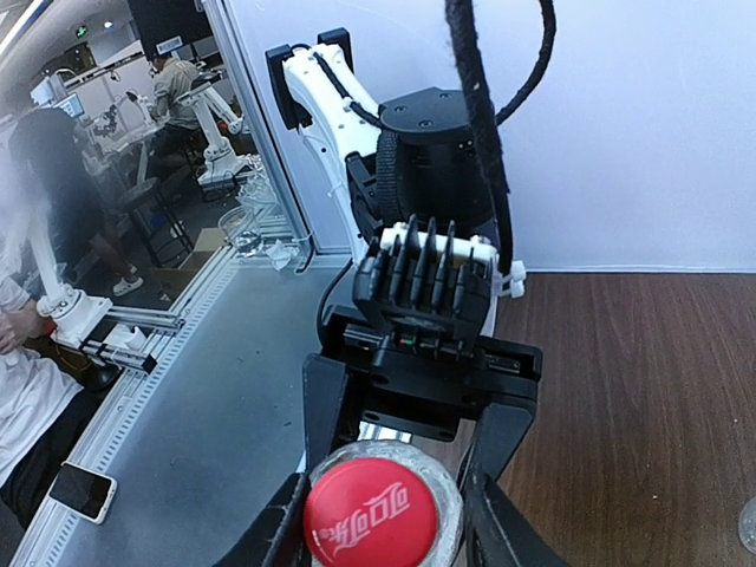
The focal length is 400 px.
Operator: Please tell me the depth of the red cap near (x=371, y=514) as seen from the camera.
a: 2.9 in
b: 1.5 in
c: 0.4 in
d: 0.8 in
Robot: a
